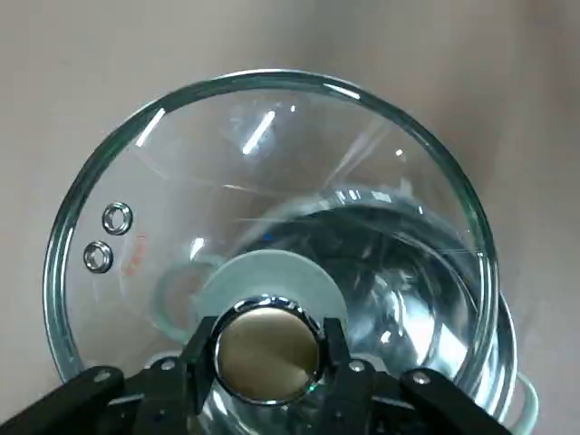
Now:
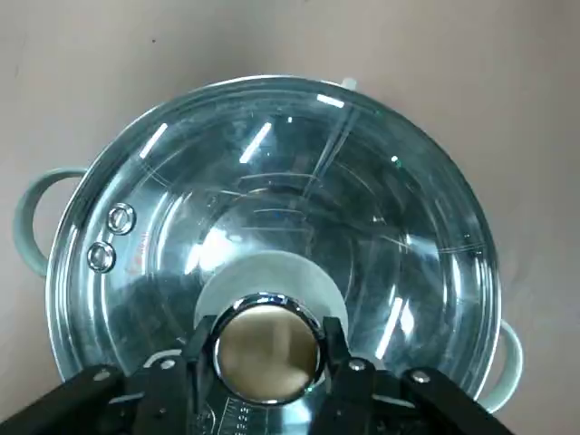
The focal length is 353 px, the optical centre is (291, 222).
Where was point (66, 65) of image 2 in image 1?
hidden
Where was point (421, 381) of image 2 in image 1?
on the gripper
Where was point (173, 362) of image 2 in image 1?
on the gripper
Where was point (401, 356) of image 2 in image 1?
hidden
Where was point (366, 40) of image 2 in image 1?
hidden
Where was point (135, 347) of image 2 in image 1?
hidden
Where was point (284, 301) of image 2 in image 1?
moved
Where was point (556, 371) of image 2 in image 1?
[558, 396]
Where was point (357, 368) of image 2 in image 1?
on the gripper
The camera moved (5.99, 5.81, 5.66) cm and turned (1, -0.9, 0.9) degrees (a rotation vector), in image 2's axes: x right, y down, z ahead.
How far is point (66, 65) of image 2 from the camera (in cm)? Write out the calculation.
Match in image 1: hidden, so can't triangulate
Depth ≈ 31.7 cm
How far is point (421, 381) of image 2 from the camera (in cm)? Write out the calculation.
Match in image 1: it moves with the camera, so can't triangulate
Depth ≈ 9.9 cm
